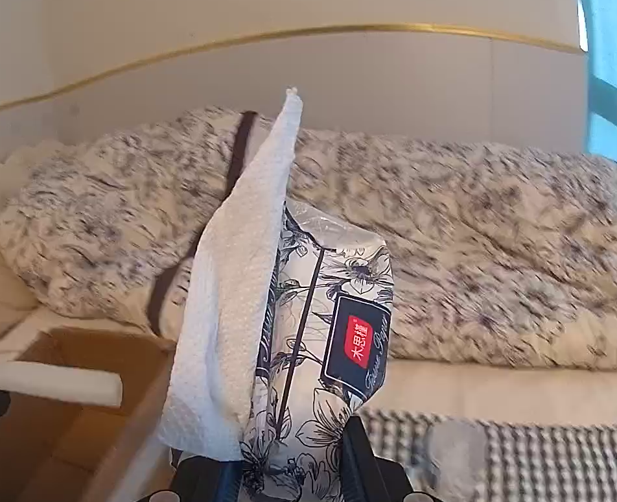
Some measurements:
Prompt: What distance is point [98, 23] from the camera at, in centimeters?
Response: 130.1 centimeters.

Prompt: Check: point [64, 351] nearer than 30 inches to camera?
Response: Yes.

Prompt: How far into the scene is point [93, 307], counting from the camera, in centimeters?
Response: 72.9 centimeters.

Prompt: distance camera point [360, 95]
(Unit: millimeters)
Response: 1217 millimeters.

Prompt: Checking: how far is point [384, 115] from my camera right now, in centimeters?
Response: 122.4 centimeters.

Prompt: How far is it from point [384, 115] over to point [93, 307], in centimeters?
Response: 100.3 centimeters.

